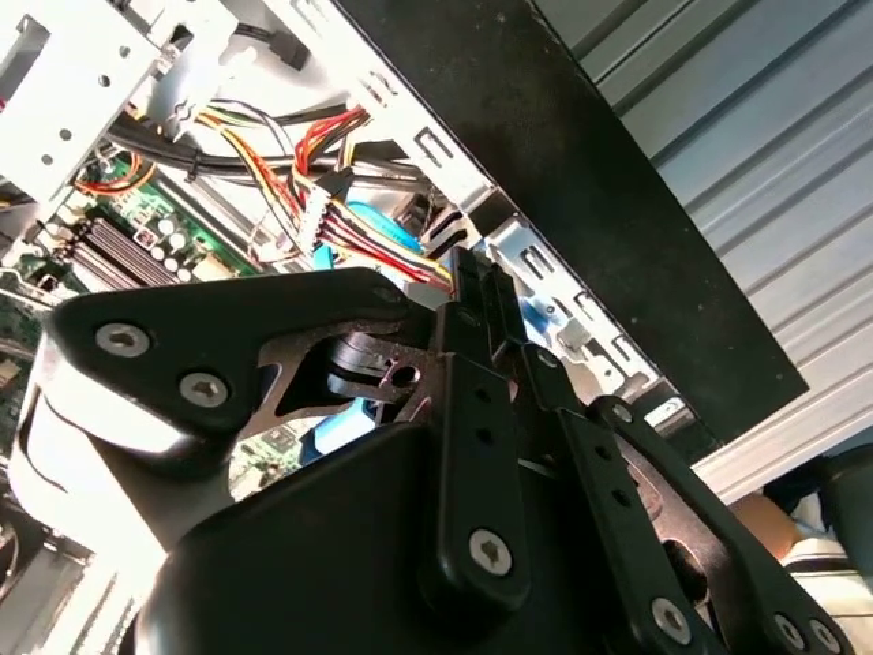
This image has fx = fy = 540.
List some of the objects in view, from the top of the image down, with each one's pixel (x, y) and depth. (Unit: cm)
- black cable connector: [288, 48]; 28.3 cm
- green circuit board: [142, 210]; 31.0 cm
- green circuit board: [257, 461]; 40.4 cm

